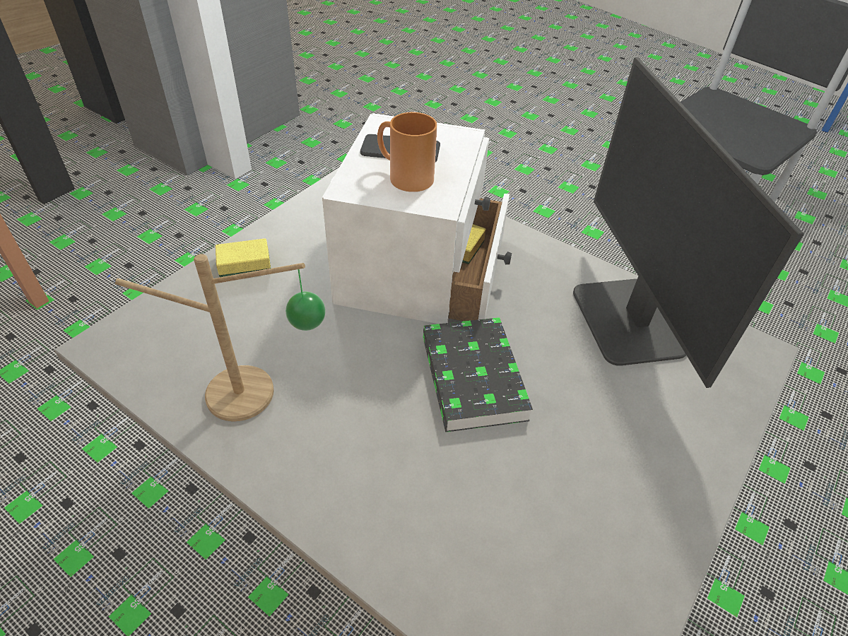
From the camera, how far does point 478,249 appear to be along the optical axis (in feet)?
4.506

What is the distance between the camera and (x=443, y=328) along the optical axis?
1.172m

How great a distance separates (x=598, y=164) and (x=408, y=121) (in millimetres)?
1974

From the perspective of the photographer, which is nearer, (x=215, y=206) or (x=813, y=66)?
(x=813, y=66)

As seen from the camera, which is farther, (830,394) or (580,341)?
(830,394)

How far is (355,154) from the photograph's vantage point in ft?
3.840

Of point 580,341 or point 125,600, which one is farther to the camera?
point 125,600

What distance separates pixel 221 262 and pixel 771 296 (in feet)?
6.396

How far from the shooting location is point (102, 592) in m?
1.463

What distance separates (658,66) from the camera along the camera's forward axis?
140.82 inches

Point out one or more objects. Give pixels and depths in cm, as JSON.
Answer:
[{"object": "ball", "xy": [305, 311], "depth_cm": 87.3}, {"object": "sponge", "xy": [242, 257], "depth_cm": 128.9}]

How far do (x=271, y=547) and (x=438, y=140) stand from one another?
3.486ft

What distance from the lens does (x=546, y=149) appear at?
2.906 meters

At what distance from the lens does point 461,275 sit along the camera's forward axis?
1312 millimetres

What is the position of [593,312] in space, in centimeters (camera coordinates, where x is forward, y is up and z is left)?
(125.1, 1.1, -34.1)

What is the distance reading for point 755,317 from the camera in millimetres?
2183

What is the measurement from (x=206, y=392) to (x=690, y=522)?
0.816m

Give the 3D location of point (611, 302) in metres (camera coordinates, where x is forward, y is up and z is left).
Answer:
(1.273, 0.031, -0.385)
